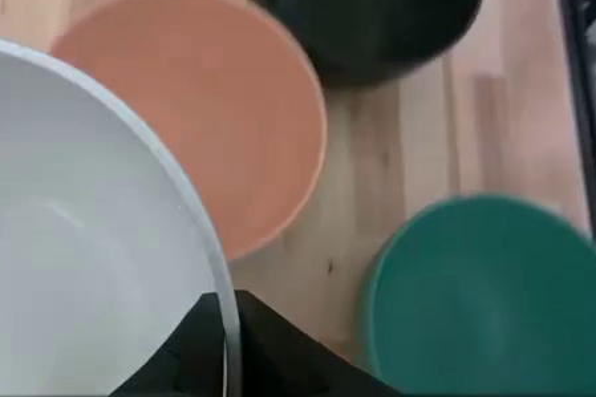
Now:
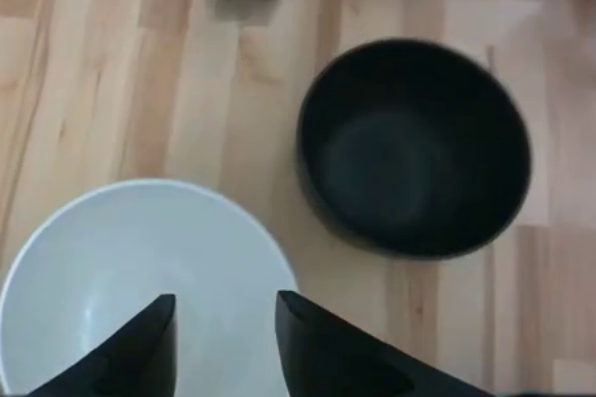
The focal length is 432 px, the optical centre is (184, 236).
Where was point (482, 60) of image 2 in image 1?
out of view
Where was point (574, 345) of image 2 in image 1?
[535, 186]
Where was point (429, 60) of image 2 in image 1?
out of view
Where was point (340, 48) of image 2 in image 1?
out of view
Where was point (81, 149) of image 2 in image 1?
[28, 18]
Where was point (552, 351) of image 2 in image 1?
[516, 192]
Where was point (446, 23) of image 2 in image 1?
out of view
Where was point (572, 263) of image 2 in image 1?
[529, 110]
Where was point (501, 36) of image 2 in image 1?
out of view
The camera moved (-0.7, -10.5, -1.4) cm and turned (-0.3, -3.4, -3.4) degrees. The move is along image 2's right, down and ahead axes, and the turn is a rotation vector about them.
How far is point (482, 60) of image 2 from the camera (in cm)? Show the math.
Same point in image 1: out of view, so can't triangulate
Depth ≈ 36.7 cm
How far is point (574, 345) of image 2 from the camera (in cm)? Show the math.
Same point in image 1: (535, 186)
Lens distortion: small
Without the rotation = (535, 186) rotated by (0.3, 3.4, 3.4) degrees = (583, 204)
Shift in y = 204 − 345 = -141 px
Pixels from centre = 204 − 236 = -32 px
Depth = (focal length × move down − pixels from centre × move ahead) ÷ shift = (432 × (-10.5) − (-32) × (-1.4)) ÷ (-141) = (-4536 − 44.8) ÷ (-141) = -4580.8 ÷ (-141) = 32.5 cm
